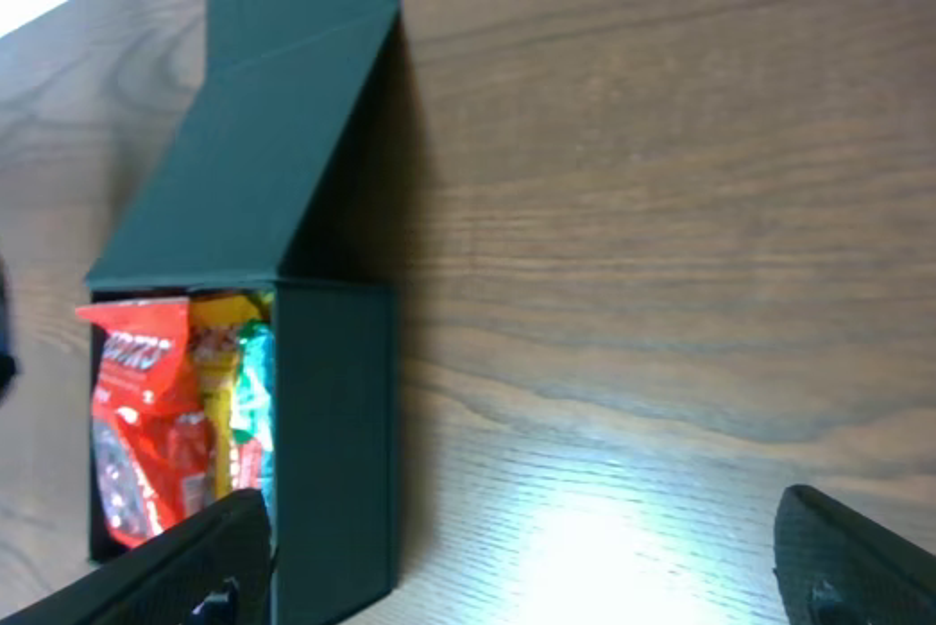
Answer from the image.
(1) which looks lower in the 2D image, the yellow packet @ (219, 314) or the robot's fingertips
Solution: The robot's fingertips are lower in the 2D image.
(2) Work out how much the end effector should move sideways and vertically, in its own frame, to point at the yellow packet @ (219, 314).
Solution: Aligning the claw with the yellow packet @ (219, 314) in the end effector's frame takes 176 mm to the left and 68 mm down.
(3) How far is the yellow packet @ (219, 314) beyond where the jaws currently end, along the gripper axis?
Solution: The along-axis distance from the fingertips to the yellow packet @ (219, 314) works out to 239 mm.
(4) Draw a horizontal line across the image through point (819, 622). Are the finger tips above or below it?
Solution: The finger tips appear above point (819, 622) in the image.
